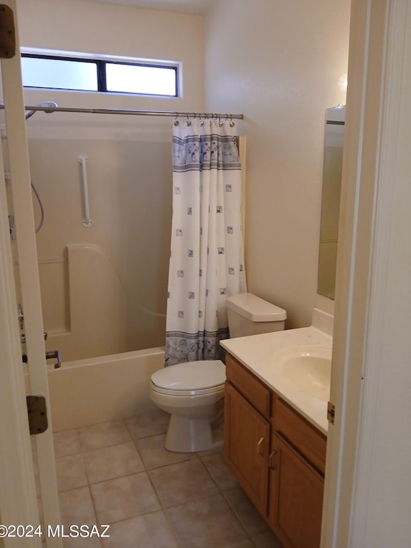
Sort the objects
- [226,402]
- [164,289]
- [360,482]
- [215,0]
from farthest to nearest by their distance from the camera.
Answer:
[164,289] → [215,0] → [226,402] → [360,482]

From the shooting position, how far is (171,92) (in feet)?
11.0

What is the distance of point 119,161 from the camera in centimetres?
327

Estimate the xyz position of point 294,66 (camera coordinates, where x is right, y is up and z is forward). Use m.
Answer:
(0.45, 1.04, 2.17)

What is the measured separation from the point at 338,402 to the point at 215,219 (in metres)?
1.74

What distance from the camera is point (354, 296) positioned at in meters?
0.96

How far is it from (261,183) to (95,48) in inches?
61.9

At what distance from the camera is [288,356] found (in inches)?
72.2

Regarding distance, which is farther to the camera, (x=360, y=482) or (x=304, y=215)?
(x=304, y=215)

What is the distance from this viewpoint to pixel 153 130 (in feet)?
10.8

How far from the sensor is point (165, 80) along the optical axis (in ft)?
10.9

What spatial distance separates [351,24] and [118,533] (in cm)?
204

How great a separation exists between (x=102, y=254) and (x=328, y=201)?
1893 mm

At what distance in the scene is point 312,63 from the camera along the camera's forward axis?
6.67 ft

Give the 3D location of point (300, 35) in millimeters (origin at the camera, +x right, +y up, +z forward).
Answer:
(460, 1158, 2103)

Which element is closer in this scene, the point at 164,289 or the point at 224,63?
the point at 224,63

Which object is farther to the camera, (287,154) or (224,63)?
(224,63)

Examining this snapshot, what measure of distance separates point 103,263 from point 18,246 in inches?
98.5

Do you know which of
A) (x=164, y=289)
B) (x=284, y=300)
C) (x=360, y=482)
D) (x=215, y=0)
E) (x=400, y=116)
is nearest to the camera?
(x=400, y=116)

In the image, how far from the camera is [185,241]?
265 centimetres

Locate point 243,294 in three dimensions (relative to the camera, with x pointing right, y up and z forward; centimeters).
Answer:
(24, -13, 268)

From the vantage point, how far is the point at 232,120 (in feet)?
8.95

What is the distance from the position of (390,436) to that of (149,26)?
3109 mm
